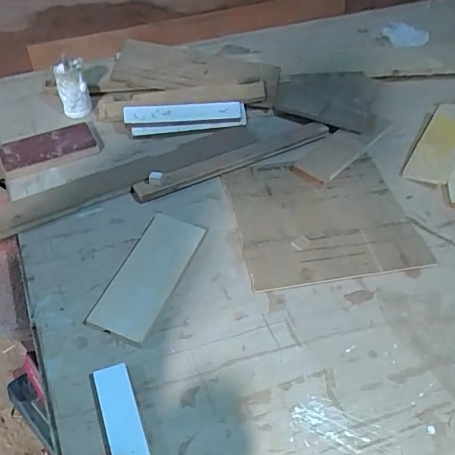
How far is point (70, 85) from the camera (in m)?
0.921
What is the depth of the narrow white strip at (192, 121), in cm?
95.5
